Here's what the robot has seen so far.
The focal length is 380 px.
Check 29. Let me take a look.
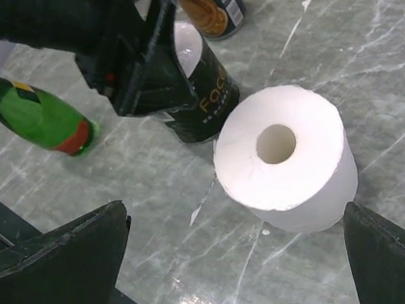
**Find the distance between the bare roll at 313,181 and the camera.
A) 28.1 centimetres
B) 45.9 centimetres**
A

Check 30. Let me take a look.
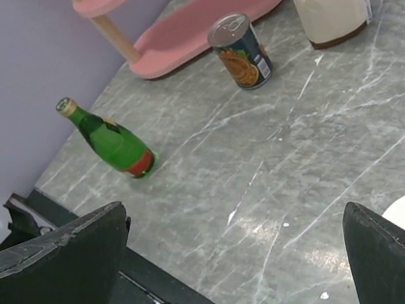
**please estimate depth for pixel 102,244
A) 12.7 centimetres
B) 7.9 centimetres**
A

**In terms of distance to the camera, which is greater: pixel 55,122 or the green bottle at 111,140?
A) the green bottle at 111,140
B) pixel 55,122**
B

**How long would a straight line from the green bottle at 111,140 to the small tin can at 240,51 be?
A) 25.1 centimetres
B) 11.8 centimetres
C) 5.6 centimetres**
A

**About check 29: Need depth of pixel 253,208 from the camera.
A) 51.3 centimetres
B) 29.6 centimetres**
B

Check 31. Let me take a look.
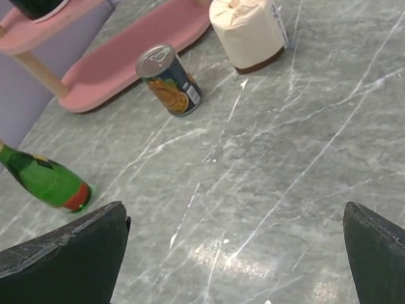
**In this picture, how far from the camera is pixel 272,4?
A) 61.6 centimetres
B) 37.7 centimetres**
A

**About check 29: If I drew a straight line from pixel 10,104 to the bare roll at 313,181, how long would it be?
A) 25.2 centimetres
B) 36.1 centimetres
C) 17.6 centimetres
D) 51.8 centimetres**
B

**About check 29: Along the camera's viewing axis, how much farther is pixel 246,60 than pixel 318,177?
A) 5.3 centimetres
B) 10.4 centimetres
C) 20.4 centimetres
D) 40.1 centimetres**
C

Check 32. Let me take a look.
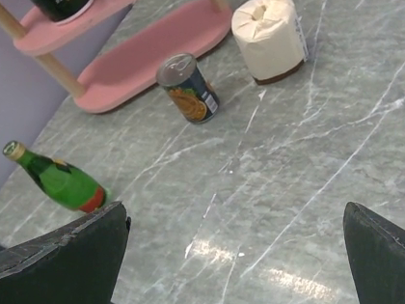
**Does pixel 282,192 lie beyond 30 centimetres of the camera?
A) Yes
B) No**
A

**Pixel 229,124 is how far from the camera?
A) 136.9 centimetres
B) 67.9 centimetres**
B

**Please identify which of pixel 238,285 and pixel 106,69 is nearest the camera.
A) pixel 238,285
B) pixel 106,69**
A

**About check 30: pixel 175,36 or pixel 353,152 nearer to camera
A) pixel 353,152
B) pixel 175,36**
A

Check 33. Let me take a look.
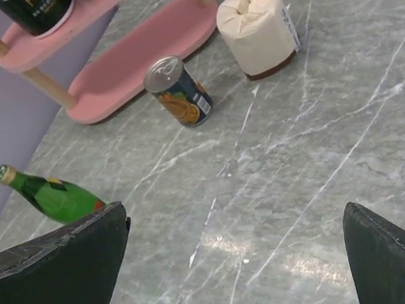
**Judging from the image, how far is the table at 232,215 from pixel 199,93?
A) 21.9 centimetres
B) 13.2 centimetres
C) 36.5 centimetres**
A

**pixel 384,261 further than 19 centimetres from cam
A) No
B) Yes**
A

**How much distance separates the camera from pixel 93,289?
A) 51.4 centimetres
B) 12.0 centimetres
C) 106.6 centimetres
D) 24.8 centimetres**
B

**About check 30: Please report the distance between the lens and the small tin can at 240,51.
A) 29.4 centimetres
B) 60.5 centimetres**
B

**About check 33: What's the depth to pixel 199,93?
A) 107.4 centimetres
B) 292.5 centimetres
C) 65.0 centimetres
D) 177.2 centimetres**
C

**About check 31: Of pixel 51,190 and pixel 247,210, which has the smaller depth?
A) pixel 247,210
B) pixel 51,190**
A

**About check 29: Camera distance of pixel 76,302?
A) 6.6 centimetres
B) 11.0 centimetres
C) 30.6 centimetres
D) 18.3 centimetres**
B

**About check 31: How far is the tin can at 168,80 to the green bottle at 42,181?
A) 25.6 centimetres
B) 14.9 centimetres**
A

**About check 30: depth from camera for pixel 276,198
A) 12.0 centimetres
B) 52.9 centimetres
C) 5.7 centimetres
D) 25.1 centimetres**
B

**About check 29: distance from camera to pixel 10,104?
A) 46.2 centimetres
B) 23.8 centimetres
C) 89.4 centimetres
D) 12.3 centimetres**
A

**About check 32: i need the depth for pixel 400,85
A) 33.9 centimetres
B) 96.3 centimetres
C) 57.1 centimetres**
C

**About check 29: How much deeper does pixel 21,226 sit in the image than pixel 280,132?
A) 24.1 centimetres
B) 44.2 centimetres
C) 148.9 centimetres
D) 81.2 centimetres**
A

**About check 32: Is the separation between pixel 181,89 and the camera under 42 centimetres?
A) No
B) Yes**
A

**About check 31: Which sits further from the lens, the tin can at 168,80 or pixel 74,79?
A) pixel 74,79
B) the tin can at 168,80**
A

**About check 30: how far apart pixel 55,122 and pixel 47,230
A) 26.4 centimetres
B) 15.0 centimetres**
A

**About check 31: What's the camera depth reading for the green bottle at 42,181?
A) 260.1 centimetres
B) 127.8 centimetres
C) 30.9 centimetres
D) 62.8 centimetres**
D

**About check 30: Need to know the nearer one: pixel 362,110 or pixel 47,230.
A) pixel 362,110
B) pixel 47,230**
A

